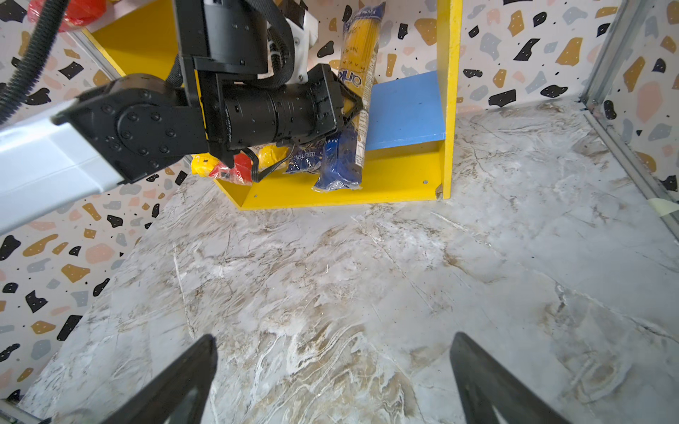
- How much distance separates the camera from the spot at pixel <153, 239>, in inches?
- 26.7 in
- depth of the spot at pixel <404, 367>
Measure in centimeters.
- 31.7 cm
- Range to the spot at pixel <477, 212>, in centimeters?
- 42.1 cm
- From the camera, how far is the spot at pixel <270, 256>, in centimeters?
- 50.5 cm
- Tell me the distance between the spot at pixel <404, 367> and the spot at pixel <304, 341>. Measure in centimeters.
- 15.5 cm
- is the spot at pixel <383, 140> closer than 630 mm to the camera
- Yes
